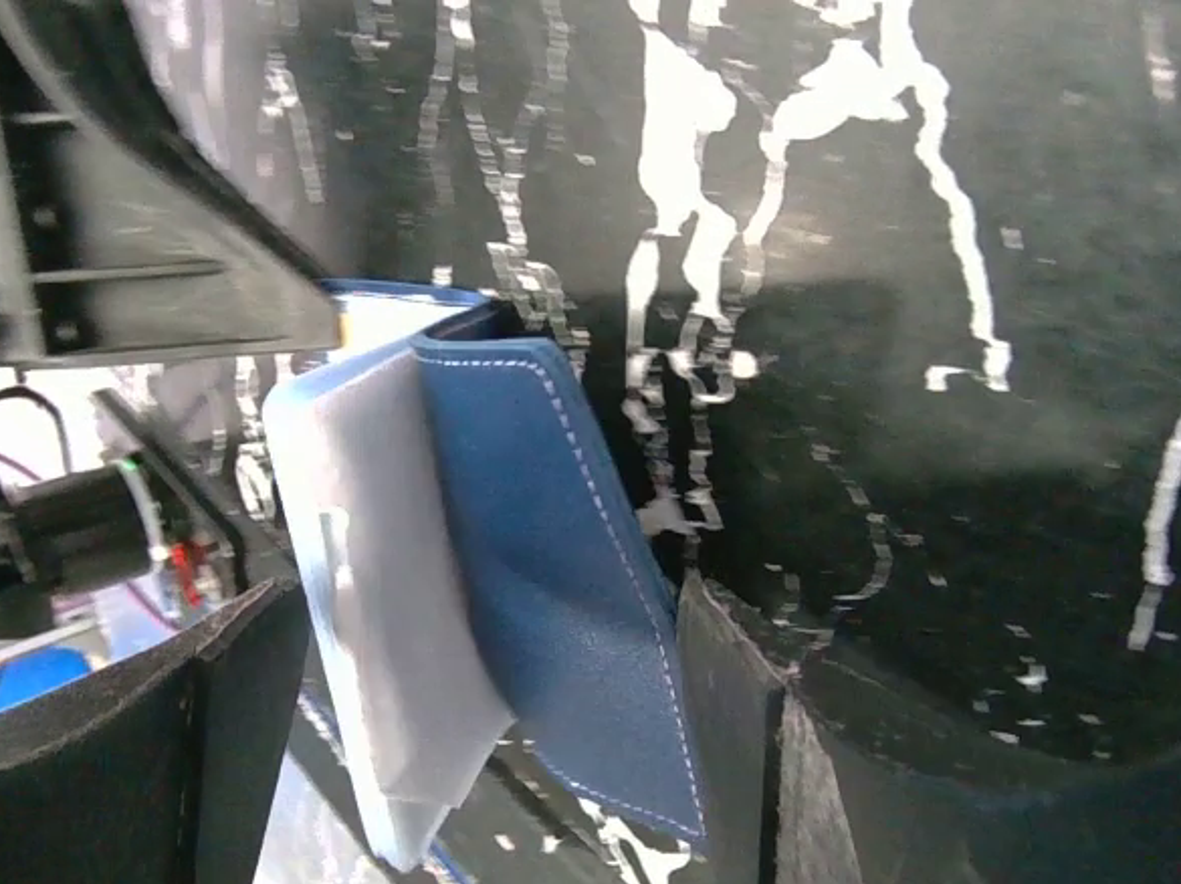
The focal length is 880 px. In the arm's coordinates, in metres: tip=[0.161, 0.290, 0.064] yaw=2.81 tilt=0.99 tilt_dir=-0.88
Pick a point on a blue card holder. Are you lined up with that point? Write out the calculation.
Blue card holder: pixel (570, 596)
Where the gripper would land if lowered vertically: (589, 556)
Gap right in the image: about -0.005 m
Gap up in the image: about -0.011 m
Image right, in the arm's axes = (cos(yaw), sin(yaw)) = (cos(2.81), sin(2.81)) = (-0.946, 0.326)
Image up, in the arm's axes = (-sin(yaw), cos(yaw)) = (-0.326, -0.946)
Move = gap right * image right + gap up * image up = -0.005 * (-0.946, 0.326) + (-0.011) * (-0.326, -0.946) = (0.008, 0.009) m
Goal = tip + move = (0.161, 0.290) + (0.008, 0.009) = (0.169, 0.299) m
Length of the move = sqrt(0.008^2 + 0.009^2) = 0.012 m
Lined up (within 0.02 m)? 0.012 < 0.02, so yes
